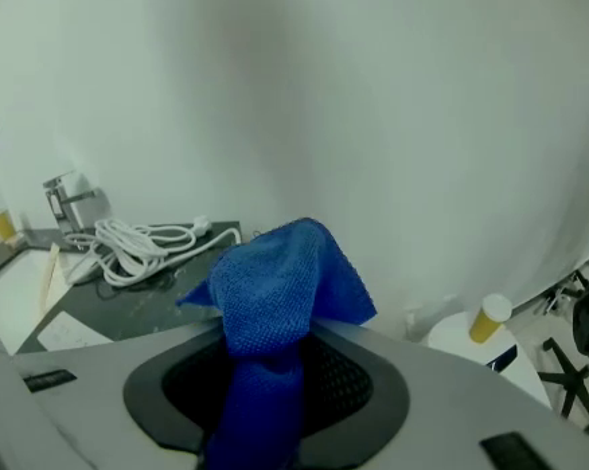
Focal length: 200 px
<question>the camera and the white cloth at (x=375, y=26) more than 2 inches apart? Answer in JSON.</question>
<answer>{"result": null}</answer>
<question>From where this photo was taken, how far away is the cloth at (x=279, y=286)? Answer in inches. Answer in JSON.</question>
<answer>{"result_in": 3.5}</answer>
